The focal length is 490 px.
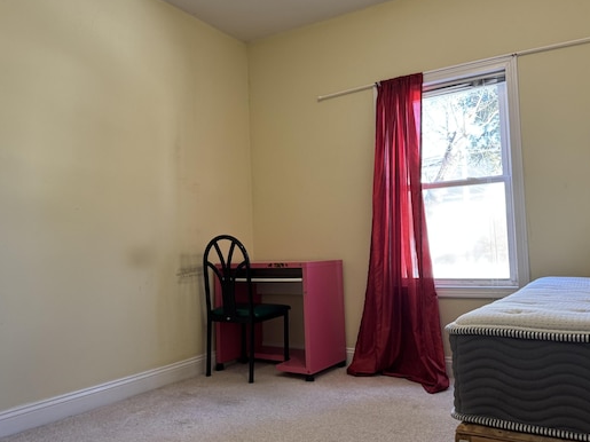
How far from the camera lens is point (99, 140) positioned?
2.88m

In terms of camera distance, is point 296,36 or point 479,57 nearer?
point 479,57

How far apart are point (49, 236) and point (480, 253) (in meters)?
2.63

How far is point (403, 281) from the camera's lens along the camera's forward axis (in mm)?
3333

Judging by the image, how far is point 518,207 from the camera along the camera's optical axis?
309cm

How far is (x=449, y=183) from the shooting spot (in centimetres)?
337

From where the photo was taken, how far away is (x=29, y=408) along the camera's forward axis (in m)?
2.39

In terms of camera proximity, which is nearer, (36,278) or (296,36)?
(36,278)

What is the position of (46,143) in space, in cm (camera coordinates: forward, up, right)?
(259, 42, -135)

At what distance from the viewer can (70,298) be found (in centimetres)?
264

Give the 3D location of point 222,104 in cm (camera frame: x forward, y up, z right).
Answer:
(390, 93, -58)

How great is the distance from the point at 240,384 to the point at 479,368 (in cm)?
202

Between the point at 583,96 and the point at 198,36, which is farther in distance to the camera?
the point at 198,36

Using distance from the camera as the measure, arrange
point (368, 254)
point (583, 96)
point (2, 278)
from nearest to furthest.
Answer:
point (2, 278) → point (583, 96) → point (368, 254)

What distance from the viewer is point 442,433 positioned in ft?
7.27

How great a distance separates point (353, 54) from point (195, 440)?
2852mm

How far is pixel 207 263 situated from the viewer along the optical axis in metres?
3.30

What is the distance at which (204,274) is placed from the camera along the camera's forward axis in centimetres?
334

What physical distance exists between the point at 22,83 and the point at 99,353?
1537mm

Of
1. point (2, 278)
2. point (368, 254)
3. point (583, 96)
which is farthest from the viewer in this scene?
point (368, 254)

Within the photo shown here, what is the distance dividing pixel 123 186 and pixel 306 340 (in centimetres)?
153

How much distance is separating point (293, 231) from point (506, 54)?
191 cm

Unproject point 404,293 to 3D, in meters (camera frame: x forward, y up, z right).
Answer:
(3.33, -0.49, 0.74)
